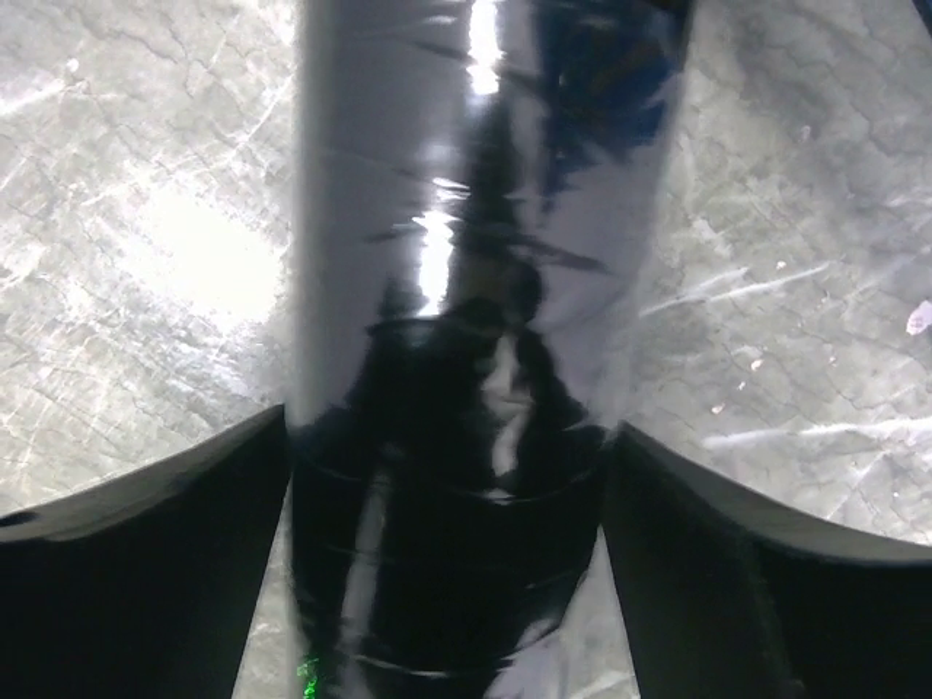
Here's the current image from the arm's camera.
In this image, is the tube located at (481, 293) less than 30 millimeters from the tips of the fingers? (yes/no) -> No.
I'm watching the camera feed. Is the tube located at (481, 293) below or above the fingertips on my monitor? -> Above.
